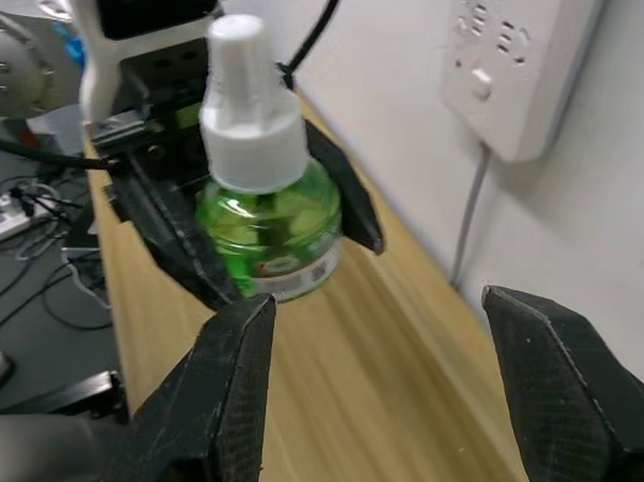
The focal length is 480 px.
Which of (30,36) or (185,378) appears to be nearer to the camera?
(185,378)

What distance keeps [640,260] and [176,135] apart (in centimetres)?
24.7

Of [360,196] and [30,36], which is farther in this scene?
[30,36]

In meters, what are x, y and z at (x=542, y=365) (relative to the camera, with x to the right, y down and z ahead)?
(0.036, 0.020, 0.076)

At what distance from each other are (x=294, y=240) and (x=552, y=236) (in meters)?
0.236

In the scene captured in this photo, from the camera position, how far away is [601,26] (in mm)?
232

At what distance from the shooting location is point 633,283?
0.870ft

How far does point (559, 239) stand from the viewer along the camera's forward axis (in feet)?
1.011

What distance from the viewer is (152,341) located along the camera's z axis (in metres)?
0.403

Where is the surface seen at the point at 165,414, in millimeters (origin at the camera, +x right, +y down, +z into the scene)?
(-21, 23, 64)

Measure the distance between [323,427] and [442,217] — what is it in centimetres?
21.4

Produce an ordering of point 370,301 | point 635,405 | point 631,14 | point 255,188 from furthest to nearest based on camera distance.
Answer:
1. point 370,301
2. point 631,14
3. point 255,188
4. point 635,405

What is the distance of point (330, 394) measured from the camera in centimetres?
36.2

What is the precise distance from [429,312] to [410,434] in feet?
0.357

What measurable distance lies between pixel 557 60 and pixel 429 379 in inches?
9.52

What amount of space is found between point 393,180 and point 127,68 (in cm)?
36.1

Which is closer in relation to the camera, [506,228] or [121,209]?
[121,209]

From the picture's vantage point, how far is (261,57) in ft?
0.365

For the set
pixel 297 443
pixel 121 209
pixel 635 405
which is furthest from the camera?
pixel 297 443

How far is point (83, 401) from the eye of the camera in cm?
90.6

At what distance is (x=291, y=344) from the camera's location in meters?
0.392

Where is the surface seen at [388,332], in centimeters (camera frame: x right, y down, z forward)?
(5.6, 7.6, 39.8)

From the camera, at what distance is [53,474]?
40.1 centimetres
